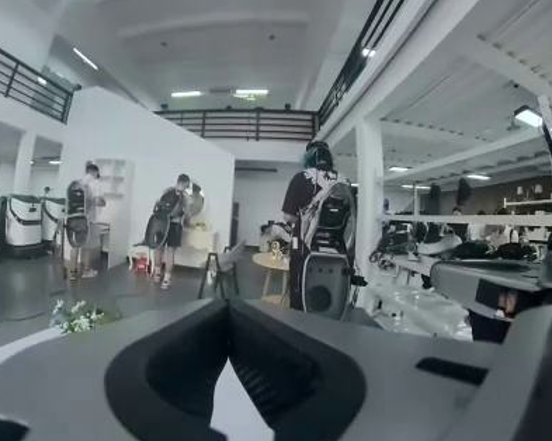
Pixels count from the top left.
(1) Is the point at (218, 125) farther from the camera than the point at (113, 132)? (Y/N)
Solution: Y
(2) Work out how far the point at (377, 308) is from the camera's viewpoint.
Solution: Roughly 3.27 meters.
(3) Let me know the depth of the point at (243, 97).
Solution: I'd estimate 8.18 meters.
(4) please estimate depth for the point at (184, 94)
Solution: Around 7.61 meters.
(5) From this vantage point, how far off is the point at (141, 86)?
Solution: Roughly 6.05 meters.
